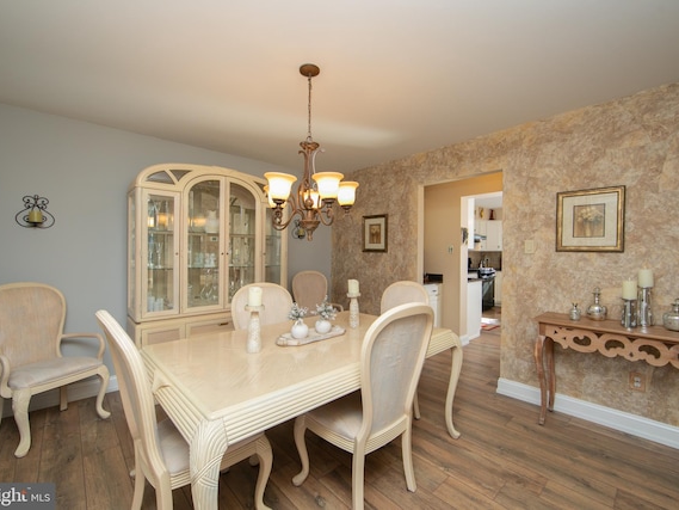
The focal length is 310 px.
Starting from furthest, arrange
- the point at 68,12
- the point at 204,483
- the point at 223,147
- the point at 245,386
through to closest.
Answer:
the point at 223,147 > the point at 68,12 > the point at 245,386 > the point at 204,483

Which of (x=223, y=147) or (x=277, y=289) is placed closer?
(x=277, y=289)

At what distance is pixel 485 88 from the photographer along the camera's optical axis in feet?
6.64

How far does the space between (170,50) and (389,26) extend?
46.9 inches

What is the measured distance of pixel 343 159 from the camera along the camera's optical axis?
12.0 ft

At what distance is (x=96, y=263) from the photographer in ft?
9.29

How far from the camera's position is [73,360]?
2416 millimetres

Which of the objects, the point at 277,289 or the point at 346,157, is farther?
the point at 346,157

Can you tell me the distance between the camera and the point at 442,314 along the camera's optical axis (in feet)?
14.0

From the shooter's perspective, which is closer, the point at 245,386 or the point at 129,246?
the point at 245,386

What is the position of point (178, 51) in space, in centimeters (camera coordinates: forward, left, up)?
(173, 88, 111)

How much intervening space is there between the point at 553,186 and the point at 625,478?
1984mm

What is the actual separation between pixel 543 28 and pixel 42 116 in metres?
3.56

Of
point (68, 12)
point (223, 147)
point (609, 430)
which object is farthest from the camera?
point (223, 147)

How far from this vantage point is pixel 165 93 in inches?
86.3

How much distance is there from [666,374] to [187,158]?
4379 mm

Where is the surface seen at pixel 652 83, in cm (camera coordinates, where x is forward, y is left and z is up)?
(191, -206, 113)

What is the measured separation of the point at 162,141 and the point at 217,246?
3.87ft

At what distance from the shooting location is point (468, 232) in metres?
4.36

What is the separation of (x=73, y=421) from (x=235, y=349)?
1.70m

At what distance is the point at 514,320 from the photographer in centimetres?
265

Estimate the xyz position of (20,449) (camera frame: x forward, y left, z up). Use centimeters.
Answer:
(198, 194, -119)

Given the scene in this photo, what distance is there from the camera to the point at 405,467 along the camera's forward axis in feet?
5.28
